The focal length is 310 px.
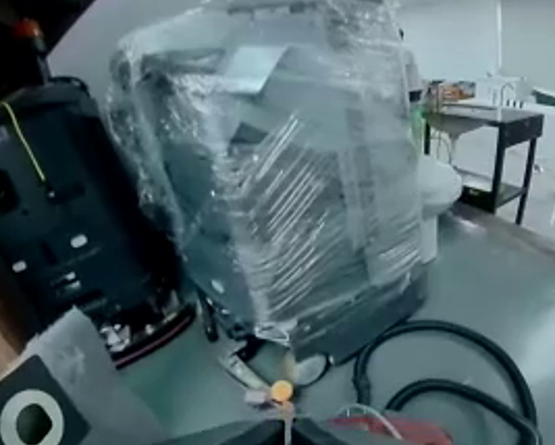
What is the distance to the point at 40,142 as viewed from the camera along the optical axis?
81.3 cm

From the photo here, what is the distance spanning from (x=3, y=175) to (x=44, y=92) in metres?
0.275

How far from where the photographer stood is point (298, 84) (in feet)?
1.927

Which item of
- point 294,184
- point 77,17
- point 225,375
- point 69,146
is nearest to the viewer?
point 294,184

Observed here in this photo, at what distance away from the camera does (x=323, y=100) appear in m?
0.626

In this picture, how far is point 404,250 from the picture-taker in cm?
89.6

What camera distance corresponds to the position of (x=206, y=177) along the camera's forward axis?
2.065ft

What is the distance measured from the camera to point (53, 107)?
822mm

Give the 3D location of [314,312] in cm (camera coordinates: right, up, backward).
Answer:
(9.8, -23.6, -79.4)

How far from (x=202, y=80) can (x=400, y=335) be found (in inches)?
38.52

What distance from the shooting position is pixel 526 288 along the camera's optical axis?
1.085 meters

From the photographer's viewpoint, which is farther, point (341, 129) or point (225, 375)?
point (225, 375)

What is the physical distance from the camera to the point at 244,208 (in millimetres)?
635

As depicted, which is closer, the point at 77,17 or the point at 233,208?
the point at 233,208

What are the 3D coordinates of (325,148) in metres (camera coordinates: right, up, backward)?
(0.100, 0.157, -0.662)

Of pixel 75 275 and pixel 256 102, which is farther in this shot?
pixel 75 275

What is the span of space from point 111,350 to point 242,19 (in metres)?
1.136

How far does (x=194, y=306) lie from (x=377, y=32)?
1.134 metres

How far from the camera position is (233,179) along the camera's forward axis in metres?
0.613

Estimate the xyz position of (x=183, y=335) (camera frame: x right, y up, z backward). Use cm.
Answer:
(-38.6, -45.6, -120.1)

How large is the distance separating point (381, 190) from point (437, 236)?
3.139 feet

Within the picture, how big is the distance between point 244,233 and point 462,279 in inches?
40.79

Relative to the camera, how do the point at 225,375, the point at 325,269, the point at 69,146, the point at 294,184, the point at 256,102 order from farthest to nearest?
the point at 225,375, the point at 69,146, the point at 325,269, the point at 294,184, the point at 256,102
